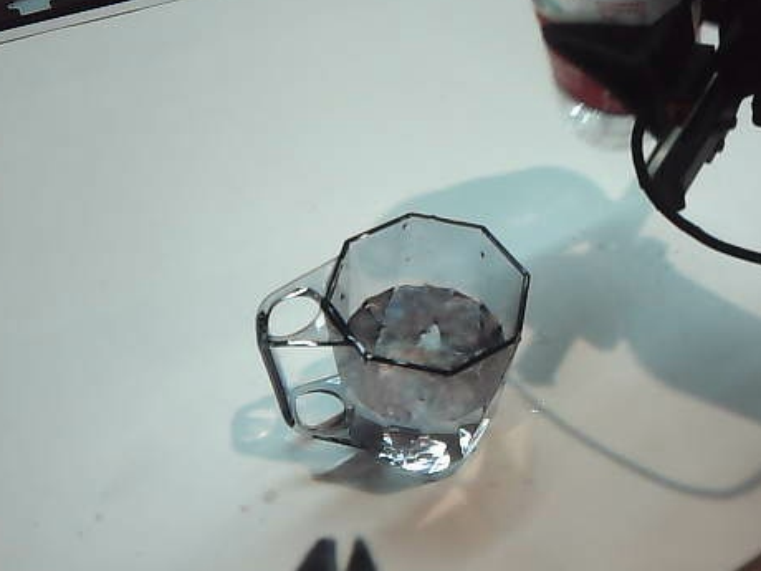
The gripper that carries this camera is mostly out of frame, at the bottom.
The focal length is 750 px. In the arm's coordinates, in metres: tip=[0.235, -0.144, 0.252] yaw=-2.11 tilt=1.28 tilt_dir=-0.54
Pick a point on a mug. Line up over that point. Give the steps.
Mug: pixel (394, 364)
Where the gripper would land: below the picture
Error right in the picture ≈ 0.001 m
Error up in the picture ≈ 0.129 m
Picture right, in the arm's axes = (cos(yaw), sin(yaw)) = (cos(-2.11), sin(-2.11)) = (-0.513, -0.858)
Picture up, in the arm's axes = (-sin(yaw), cos(yaw)) = (0.858, -0.513)
Move = error right · picture right + error up · picture up = 0.001 · (-0.513, -0.858) + 0.129 · (0.858, -0.513) = (0.110, -0.067) m
New position = tip + move = (0.235, -0.144) + (0.110, -0.067) = (0.345, -0.211) m
Length of the move = √(0.110² + (-0.067)²) = 0.129 m
Lined up before the move (within 0.02 m)? 0.129 ≥ 0.02, so no
